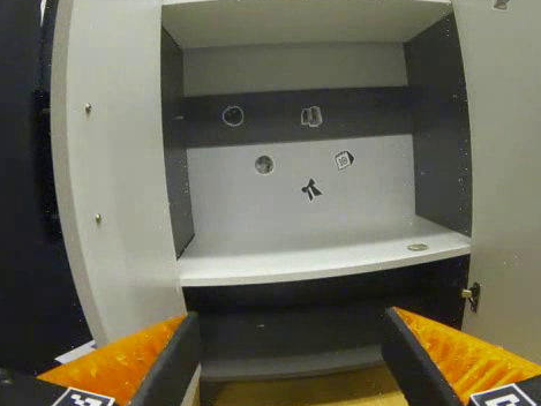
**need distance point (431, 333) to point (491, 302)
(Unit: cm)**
45.0 centimeters

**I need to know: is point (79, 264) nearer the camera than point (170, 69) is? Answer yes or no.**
Yes

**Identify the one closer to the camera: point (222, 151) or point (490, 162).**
Point (490, 162)

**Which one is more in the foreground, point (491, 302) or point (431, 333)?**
Point (431, 333)

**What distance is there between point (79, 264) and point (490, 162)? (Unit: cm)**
51.3 centimeters

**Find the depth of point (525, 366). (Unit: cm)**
8.9 centimeters

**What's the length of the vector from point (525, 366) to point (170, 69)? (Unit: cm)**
61.8 centimeters

